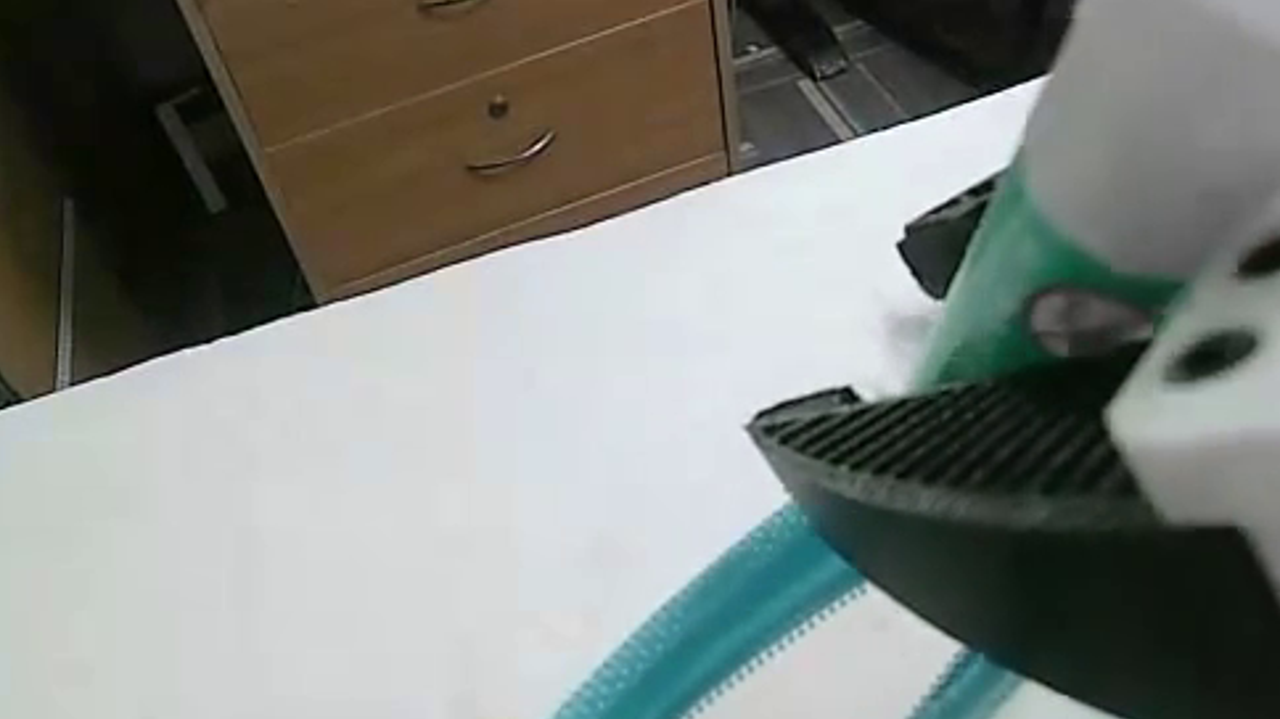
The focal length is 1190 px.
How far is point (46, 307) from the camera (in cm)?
183.0
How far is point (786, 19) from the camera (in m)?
2.658
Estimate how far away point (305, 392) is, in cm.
61.2
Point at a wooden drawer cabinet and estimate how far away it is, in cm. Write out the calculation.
Position in the image: (453, 75)
Opposite edges: (223, 95), (725, 95)
Apparent size = 725 - 223 = 502 px
Physical size ≈ 68.4 cm
Depth = focal length · physical size / apparent size = 1190 · 68.4 / 502 = 162.1 cm
